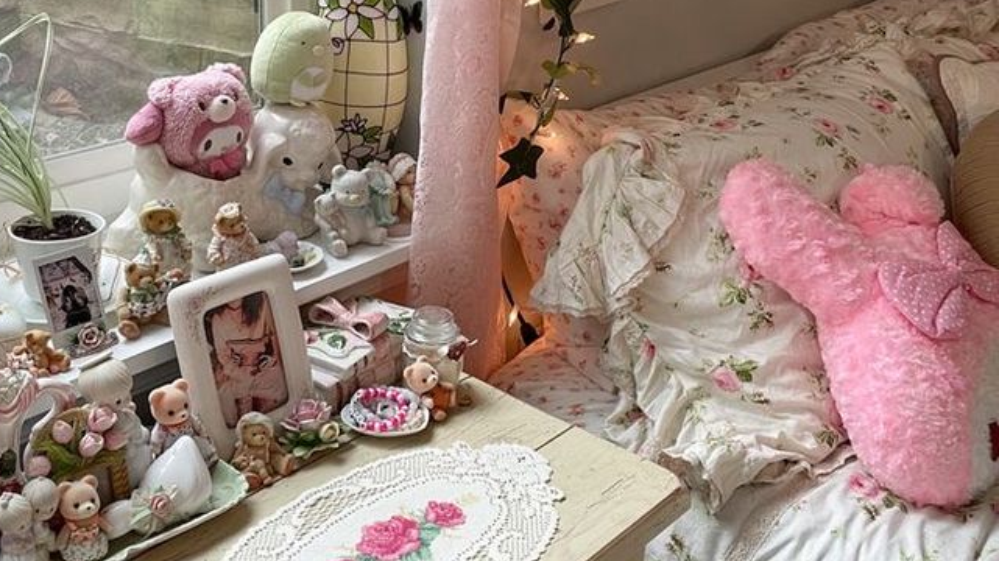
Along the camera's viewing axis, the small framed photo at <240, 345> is 137.2 cm out.
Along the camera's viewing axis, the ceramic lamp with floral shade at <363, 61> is 164.2 cm out.
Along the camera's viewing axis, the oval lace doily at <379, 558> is 128.2 cm out.
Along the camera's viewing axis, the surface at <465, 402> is 149.0 cm out.
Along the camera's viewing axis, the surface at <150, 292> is 143.5 cm out.
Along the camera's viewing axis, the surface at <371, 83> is 165.1 cm out.
